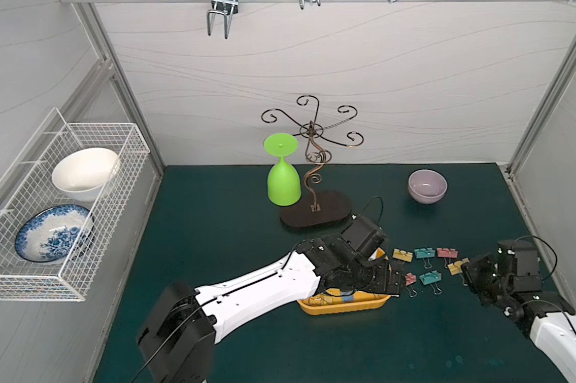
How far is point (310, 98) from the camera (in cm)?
94.5
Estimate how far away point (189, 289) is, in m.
0.474
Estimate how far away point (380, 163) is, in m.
1.244
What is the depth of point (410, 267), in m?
1.010
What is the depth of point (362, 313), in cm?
91.7
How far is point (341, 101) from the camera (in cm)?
93.5
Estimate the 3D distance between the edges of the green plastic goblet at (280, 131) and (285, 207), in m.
0.192
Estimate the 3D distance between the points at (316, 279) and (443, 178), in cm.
71.3
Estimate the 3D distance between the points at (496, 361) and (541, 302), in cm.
32.0
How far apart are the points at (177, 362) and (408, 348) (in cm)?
58.2
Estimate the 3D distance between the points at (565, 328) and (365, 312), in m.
0.460
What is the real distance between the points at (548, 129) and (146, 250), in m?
1.240
